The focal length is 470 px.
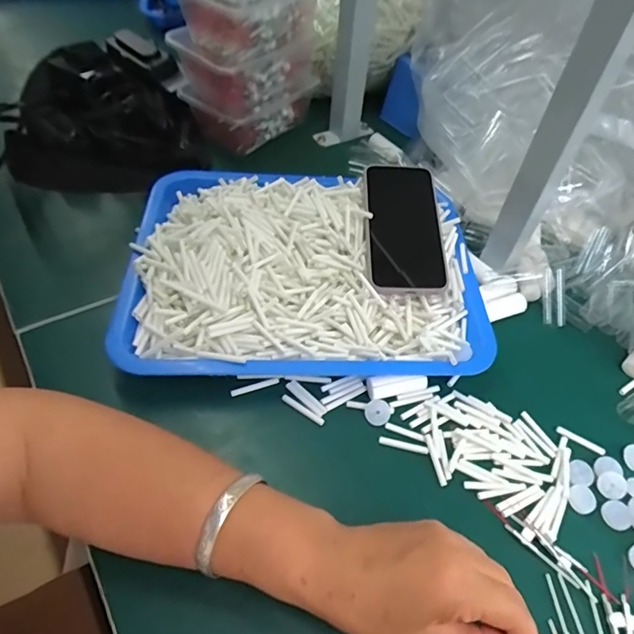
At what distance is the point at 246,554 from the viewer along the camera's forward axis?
277 millimetres

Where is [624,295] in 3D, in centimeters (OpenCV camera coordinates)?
(32.7, -2.3, 47.7)

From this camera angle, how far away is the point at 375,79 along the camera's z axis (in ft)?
2.08

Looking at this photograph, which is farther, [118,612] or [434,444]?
[434,444]

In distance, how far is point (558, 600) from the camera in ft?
1.05

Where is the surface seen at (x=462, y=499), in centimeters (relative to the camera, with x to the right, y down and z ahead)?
(11.2, 14.0, 36.0)

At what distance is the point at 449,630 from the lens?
25.8cm

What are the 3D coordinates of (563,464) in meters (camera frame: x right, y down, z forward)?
(0.201, 0.121, 0.375)

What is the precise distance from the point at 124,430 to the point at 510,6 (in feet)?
1.81

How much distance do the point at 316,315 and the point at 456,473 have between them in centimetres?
17.8

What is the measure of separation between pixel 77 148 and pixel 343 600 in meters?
0.49

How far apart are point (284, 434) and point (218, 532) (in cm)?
11.3

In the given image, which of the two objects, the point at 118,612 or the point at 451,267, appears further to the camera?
the point at 451,267

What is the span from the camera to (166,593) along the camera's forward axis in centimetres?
30.6

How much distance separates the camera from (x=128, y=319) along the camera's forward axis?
0.40m

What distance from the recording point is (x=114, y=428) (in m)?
0.32

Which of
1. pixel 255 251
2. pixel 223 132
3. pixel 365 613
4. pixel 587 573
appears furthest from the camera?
pixel 223 132

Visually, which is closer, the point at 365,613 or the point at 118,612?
the point at 365,613

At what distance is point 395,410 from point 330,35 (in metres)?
0.49

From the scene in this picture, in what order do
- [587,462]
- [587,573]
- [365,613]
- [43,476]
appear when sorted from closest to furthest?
[365,613] → [43,476] → [587,573] → [587,462]

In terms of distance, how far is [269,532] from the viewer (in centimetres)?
27.5

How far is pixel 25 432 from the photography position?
0.29 metres

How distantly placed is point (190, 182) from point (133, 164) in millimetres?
68
